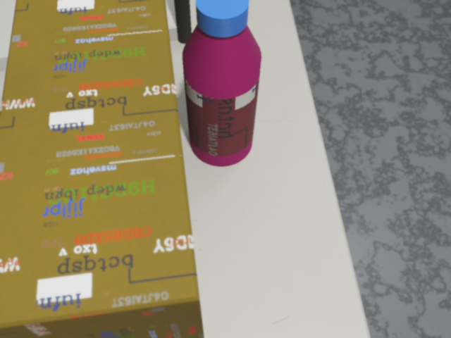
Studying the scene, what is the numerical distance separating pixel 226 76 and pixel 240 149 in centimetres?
8.1

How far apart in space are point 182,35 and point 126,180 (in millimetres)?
317

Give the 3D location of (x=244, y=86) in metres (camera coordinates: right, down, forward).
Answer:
(0.012, -0.051, 0.290)

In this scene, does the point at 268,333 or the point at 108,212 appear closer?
the point at 108,212

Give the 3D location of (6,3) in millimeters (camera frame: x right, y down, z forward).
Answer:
(-206, -156, 437)

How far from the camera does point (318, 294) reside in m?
0.308

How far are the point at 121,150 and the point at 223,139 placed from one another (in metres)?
0.196

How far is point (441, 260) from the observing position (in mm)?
1166

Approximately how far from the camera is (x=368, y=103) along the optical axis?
1.436 meters

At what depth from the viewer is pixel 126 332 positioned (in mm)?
130

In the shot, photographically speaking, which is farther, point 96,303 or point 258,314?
point 258,314

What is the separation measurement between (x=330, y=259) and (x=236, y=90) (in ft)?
0.438

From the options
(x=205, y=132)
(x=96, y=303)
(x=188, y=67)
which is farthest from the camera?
(x=205, y=132)

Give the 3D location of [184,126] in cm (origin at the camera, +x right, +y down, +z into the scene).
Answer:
(-3.4, -3.5, 38.1)

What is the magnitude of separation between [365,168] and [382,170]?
47 mm

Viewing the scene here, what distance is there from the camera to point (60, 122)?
14.3 centimetres

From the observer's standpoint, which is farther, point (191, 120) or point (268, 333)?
point (191, 120)

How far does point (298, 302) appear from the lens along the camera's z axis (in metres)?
0.306

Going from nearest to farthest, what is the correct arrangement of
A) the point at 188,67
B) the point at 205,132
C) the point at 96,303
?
1. the point at 96,303
2. the point at 188,67
3. the point at 205,132

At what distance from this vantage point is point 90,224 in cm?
12.5

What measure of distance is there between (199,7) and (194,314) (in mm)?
185

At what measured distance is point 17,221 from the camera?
125 mm

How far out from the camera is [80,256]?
12.0 cm
